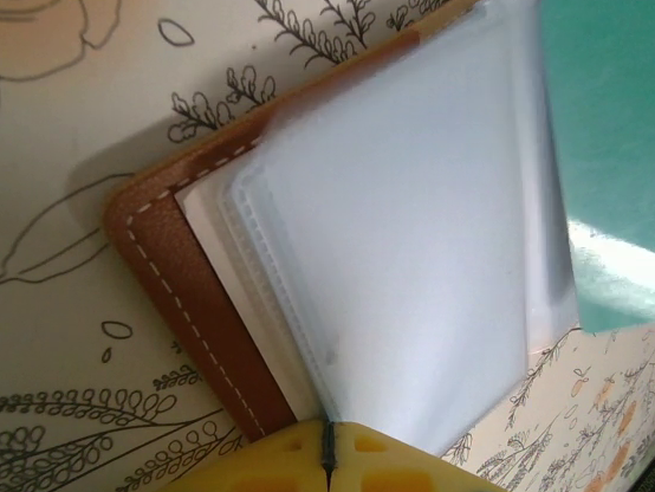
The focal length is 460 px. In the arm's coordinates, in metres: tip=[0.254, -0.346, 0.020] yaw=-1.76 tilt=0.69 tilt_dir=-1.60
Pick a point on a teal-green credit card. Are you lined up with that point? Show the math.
Teal-green credit card: pixel (615, 211)
Going straight down, the gripper lands at: (312, 432)
Gap right in the picture ≈ 0.074 m
Gap up in the picture ≈ 0.041 m
Picture right, in the arm's axes = (cos(yaw), sin(yaw)) = (cos(-1.76), sin(-1.76)) = (-0.188, -0.982)
Picture up, in the arm's axes = (-sin(yaw), cos(yaw)) = (0.982, -0.188)
Move = gap right × picture right + gap up × picture up = 0.074 × (-0.188, -0.982) + 0.041 × (0.982, -0.188) = (0.026, -0.080) m
Target = tip + move = (0.254, -0.346) + (0.026, -0.080) = (0.280, -0.426) m
Distance to move = √(0.026² + (-0.080)²) = 0.084 m
Lined up (within 0.02 m)? 0.084 ≥ 0.02, so no
